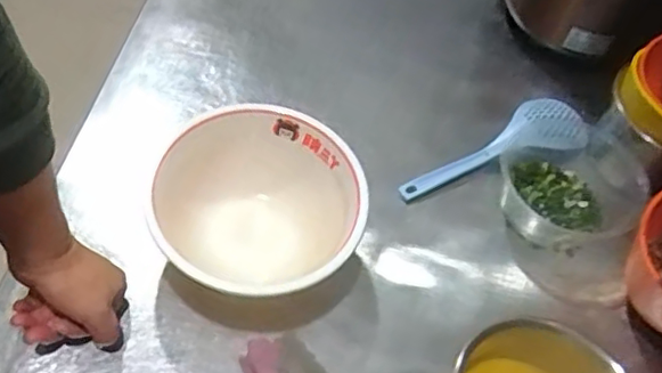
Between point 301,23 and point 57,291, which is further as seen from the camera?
point 301,23

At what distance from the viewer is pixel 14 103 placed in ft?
1.333

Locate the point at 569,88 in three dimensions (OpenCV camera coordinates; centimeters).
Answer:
(28.9, -12.0, 86.6)

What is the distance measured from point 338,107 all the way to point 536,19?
271 millimetres

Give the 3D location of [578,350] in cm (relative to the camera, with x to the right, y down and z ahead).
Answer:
(19.6, 13.1, 56.1)

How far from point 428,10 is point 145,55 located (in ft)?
1.277

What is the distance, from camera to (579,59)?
0.867 meters

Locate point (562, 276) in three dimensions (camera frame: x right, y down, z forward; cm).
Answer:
(23.1, 9.1, 70.6)

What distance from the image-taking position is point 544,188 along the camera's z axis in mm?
748

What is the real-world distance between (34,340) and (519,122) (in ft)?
1.788

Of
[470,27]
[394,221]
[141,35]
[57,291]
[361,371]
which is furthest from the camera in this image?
[470,27]

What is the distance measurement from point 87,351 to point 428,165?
39.2 centimetres

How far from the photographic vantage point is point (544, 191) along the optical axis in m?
0.747

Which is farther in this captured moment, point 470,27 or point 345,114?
point 470,27

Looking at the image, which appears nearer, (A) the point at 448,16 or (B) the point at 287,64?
(B) the point at 287,64

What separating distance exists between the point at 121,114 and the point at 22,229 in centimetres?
30.2

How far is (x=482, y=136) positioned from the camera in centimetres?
76.3

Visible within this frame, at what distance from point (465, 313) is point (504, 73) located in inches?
12.68

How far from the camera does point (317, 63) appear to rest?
0.836 m

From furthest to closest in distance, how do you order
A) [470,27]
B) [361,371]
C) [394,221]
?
1. [470,27]
2. [394,221]
3. [361,371]

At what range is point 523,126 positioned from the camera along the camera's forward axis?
76.8cm

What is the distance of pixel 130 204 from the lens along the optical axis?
2.564ft

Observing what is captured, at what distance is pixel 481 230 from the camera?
73.0 centimetres
